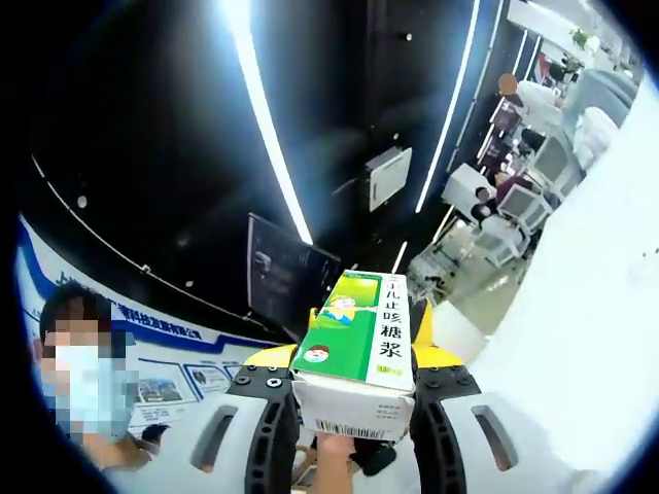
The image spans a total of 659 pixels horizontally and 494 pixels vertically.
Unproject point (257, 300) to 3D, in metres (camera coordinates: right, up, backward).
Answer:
(-0.468, -0.248, -1.013)

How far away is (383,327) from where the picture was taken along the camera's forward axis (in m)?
0.110

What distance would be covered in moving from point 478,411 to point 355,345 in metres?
0.064

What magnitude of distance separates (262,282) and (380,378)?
92.8 cm

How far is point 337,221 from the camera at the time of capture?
360.0 centimetres

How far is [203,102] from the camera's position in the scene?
4.016 ft

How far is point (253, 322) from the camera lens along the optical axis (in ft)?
13.026

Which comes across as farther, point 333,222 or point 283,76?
point 333,222

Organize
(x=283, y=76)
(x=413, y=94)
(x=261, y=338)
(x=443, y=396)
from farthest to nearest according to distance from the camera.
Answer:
1. (x=261, y=338)
2. (x=413, y=94)
3. (x=283, y=76)
4. (x=443, y=396)

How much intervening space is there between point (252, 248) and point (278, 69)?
5.793ft

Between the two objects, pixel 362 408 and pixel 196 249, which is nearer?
pixel 362 408

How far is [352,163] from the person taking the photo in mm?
2933

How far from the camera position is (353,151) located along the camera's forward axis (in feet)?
9.136

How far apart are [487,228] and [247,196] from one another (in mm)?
2873

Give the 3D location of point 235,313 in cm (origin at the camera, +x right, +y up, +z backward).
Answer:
(-203.9, -110.5, -336.0)

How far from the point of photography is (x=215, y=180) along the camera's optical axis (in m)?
1.834

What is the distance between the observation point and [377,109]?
8.082 feet

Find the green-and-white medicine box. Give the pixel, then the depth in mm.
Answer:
(358, 351), 93 mm
